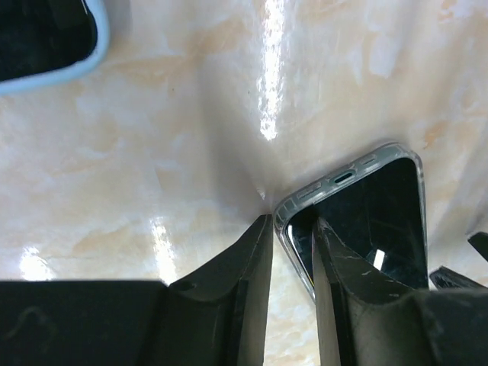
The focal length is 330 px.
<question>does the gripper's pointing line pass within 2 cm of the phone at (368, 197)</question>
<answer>No</answer>
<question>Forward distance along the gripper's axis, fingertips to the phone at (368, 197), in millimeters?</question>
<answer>14</answer>
